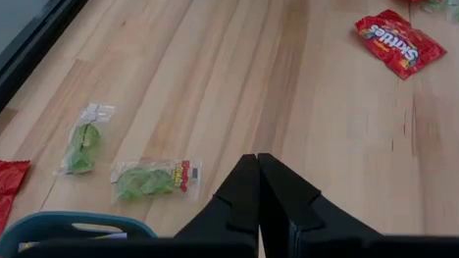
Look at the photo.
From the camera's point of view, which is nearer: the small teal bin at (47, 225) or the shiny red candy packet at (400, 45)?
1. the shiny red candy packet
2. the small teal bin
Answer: 2
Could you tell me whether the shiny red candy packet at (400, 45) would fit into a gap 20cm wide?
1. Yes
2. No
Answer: 1
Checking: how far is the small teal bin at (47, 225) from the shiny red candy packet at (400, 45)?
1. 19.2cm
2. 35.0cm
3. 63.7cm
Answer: 2
